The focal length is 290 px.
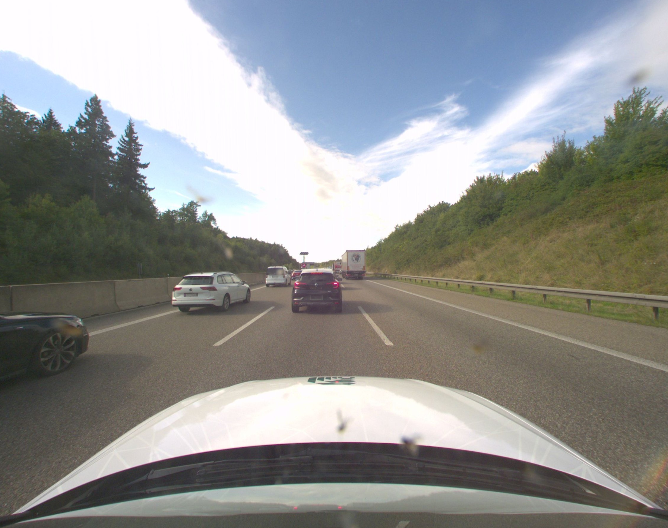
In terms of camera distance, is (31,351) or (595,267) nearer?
(31,351)

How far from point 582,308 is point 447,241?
1259 inches

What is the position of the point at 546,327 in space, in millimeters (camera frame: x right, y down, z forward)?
(5255, 1551, 7235)

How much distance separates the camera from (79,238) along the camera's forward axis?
111 feet

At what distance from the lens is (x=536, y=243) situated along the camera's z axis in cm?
2276

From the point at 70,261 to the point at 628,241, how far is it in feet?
158

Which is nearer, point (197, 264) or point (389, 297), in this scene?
point (389, 297)

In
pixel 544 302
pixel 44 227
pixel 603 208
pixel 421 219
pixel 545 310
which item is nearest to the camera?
pixel 545 310

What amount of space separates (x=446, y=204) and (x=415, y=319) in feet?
198

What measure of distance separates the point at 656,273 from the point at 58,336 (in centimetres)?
1850

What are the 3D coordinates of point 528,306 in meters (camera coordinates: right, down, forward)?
(7.40, 1.60, 11.14)

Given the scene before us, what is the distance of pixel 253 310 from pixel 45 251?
3319 cm

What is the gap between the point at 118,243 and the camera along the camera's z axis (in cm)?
3902

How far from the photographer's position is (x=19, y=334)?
369cm

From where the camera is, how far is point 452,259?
106 ft

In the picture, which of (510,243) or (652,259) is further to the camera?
(510,243)

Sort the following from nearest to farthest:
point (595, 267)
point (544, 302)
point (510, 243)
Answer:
point (544, 302), point (595, 267), point (510, 243)

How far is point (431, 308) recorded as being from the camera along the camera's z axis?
1086 centimetres

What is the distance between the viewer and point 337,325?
7.68 m

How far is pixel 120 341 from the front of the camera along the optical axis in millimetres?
6210

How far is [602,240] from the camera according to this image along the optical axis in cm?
1566

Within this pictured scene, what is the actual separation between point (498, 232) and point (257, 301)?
2836 cm

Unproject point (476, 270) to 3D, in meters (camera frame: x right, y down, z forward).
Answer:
(12.39, 0.60, 25.39)
